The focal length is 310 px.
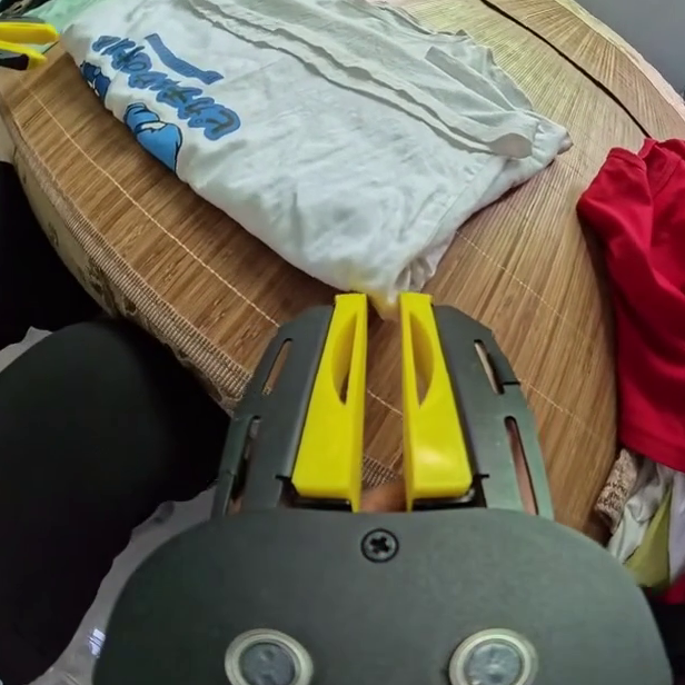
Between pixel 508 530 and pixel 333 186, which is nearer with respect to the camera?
pixel 508 530

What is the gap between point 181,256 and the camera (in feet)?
0.703

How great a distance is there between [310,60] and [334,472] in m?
0.397

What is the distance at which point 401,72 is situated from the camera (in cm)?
27.2

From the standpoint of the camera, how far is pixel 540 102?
33.1cm

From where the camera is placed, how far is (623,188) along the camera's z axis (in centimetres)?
26.2

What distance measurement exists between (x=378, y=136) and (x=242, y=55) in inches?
8.12

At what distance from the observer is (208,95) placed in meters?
0.235

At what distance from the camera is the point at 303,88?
9.93 inches

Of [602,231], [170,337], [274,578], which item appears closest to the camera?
[274,578]

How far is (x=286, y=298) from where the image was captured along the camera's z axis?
0.715 ft

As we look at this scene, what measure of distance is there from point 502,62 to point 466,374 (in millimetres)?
582

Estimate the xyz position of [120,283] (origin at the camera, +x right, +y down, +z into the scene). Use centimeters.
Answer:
(-17.1, -4.0, 20.4)

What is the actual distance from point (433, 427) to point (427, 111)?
327mm

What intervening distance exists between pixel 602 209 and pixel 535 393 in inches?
9.31

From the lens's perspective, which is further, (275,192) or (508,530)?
(275,192)

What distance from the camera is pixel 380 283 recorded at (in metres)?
0.197

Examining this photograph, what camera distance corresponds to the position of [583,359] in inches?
9.94

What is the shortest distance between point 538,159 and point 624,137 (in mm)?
412

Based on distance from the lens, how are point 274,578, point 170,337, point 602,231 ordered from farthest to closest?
1. point 602,231
2. point 170,337
3. point 274,578

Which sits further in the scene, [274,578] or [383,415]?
[383,415]

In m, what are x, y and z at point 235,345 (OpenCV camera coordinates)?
(-0.073, 0.003, 0.207)

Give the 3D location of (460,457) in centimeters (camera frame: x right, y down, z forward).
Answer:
(2.6, 2.6, 6.5)
